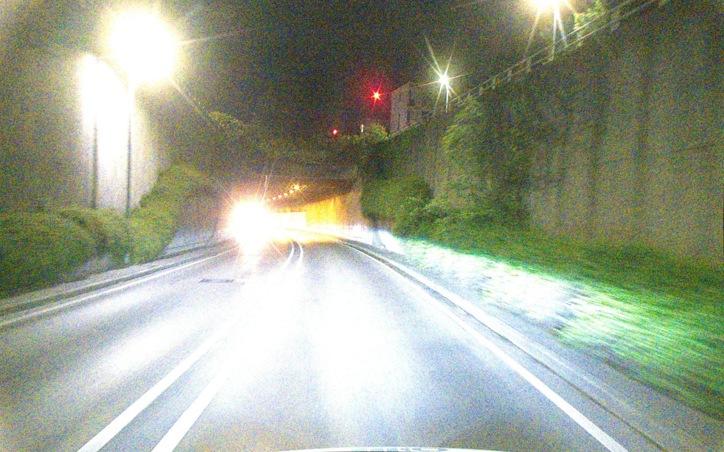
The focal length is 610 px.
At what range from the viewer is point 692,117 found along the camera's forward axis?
756 cm

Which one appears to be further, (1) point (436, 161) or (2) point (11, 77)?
(1) point (436, 161)

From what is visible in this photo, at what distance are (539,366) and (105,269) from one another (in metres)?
12.2

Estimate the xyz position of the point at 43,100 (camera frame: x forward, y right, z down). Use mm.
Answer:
(14339, -7652, -2739)

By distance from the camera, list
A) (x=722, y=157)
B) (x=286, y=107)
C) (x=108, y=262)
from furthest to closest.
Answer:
(x=286, y=107)
(x=108, y=262)
(x=722, y=157)

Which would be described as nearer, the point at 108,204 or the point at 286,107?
the point at 108,204

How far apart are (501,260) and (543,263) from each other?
1.76 meters

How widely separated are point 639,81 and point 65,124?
13.6 meters

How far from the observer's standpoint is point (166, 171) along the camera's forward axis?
25.2 meters

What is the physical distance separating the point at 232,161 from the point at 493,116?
26.7 m

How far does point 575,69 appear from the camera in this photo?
11.5m

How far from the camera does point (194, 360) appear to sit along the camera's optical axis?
6367 millimetres

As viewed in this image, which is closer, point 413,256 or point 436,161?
point 413,256

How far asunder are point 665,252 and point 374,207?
2745 cm

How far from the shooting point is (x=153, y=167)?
2406 centimetres

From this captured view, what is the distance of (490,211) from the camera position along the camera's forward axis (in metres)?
14.0

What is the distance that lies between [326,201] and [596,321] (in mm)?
63608

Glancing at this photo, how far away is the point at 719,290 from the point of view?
500cm

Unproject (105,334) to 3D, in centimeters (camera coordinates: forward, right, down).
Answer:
(779, -336, 137)

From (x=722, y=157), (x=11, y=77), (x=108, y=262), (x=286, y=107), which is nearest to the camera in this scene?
(x=722, y=157)

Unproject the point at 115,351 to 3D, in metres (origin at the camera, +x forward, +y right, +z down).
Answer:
(6.64, -2.75, 1.35)

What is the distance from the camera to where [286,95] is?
5075cm

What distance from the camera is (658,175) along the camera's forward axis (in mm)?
8312
